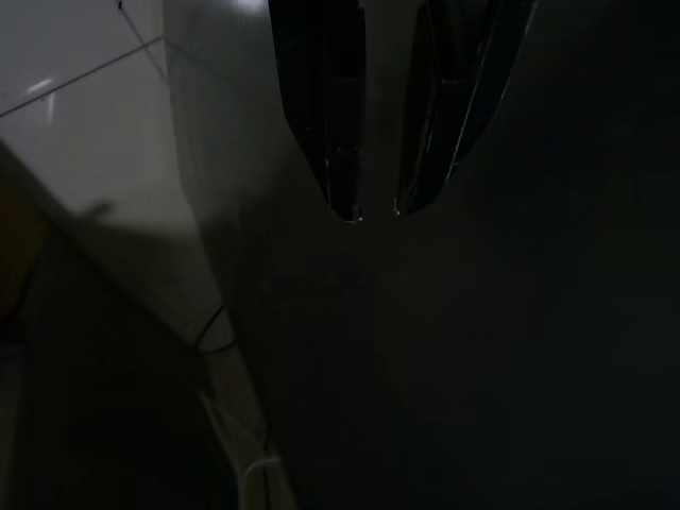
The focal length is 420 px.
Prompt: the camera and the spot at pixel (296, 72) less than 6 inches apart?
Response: yes

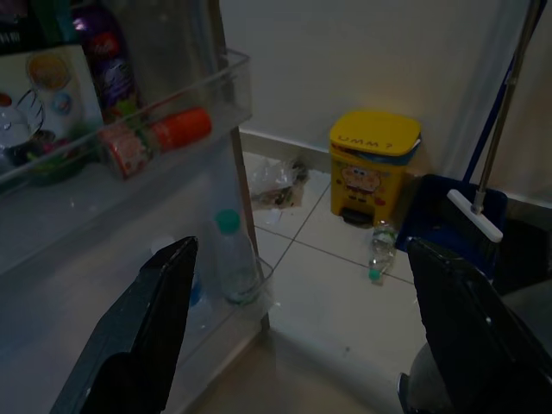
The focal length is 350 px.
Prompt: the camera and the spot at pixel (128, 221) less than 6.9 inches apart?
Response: no

